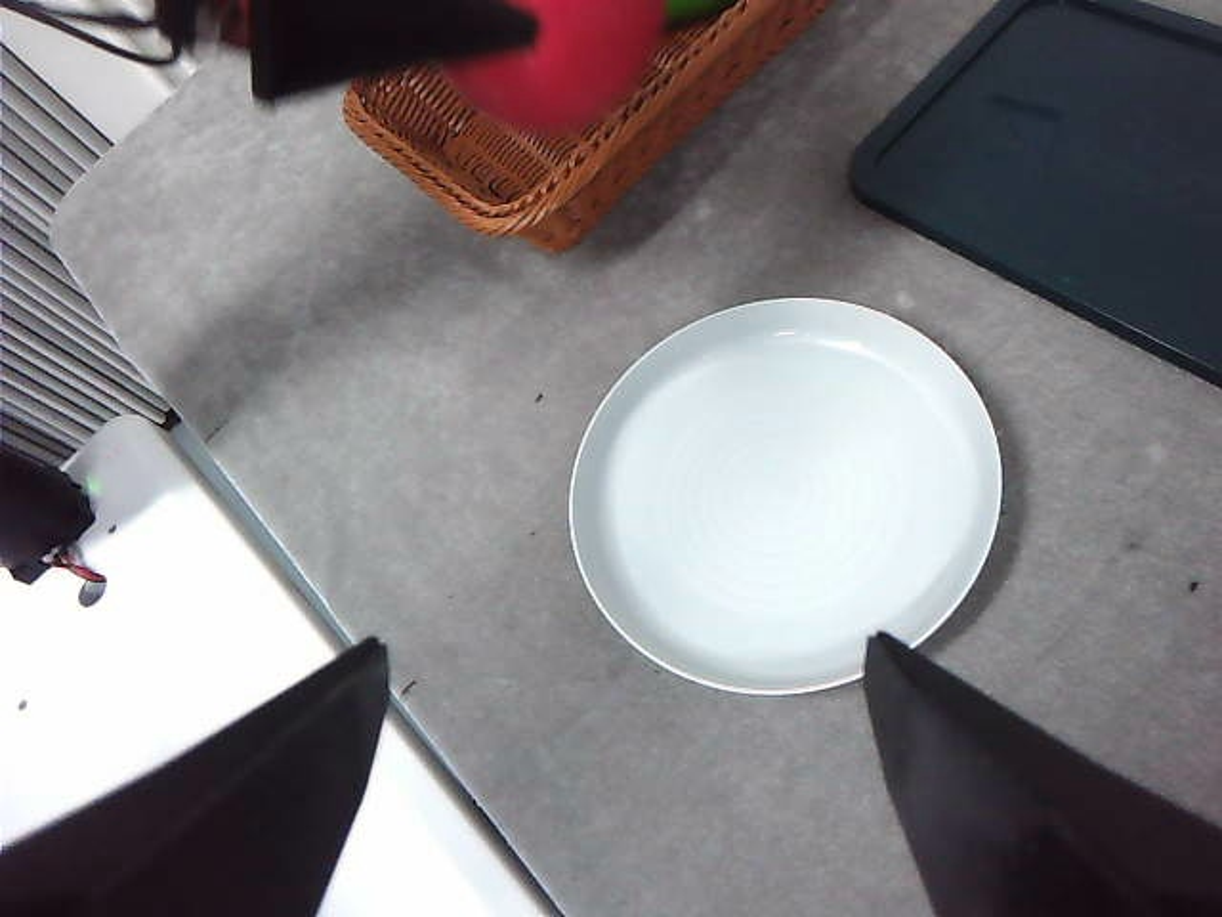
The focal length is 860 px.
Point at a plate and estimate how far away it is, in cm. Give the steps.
Position in the image: (787, 493)
Edge pixels: (569, 496), (1001, 496)
Apparent span = 1001 - 569 = 432 px
Physical span: about 18.6 cm
Depth = focal length * physical span / apparent span = 860 * 18.6 / 432 = 37.0 cm
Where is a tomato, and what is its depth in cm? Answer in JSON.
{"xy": [575, 58], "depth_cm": 28.5}
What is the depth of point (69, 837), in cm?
7.4
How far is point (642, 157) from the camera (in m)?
0.48
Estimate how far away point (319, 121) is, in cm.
62.7
